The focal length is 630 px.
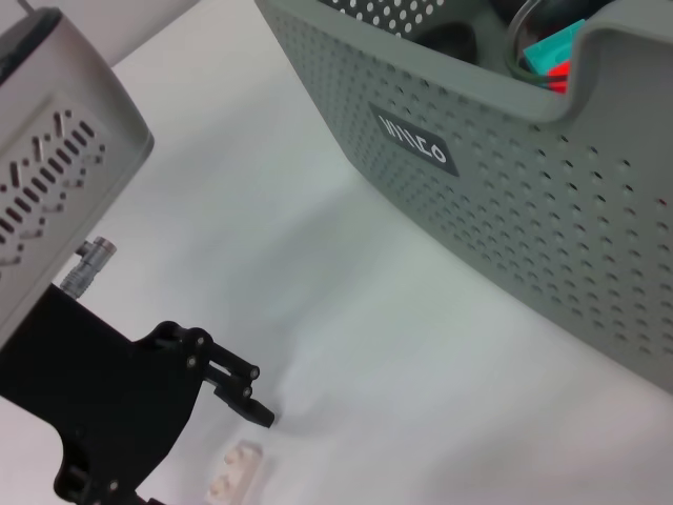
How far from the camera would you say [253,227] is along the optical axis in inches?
17.69

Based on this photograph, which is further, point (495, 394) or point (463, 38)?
point (463, 38)

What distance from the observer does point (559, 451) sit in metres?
0.274

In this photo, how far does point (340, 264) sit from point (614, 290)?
0.192 meters

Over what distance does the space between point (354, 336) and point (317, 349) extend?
2.4 cm

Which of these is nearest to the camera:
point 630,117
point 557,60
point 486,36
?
point 630,117

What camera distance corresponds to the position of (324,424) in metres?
0.330

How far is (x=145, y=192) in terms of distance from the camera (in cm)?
53.6

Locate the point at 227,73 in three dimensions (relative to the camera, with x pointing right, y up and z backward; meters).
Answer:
(-0.108, 0.172, -0.601)

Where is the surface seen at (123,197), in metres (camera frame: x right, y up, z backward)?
(-0.187, 0.050, -0.547)

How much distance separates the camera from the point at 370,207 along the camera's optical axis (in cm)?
41.1

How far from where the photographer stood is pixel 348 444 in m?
0.318

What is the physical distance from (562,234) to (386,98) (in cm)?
9.4

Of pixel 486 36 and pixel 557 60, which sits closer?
pixel 557 60

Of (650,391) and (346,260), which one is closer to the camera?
(650,391)

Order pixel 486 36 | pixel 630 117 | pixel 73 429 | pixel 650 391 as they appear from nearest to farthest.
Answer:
1. pixel 630 117
2. pixel 73 429
3. pixel 650 391
4. pixel 486 36

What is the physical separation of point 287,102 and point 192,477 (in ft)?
1.010

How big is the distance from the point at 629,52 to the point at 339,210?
292 millimetres

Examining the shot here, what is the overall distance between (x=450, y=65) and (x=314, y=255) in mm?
218

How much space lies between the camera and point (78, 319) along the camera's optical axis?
0.732 feet

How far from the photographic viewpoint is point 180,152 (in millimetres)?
552

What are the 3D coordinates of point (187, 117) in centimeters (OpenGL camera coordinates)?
(-14.2, 12.7, -58.3)

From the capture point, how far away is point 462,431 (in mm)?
297
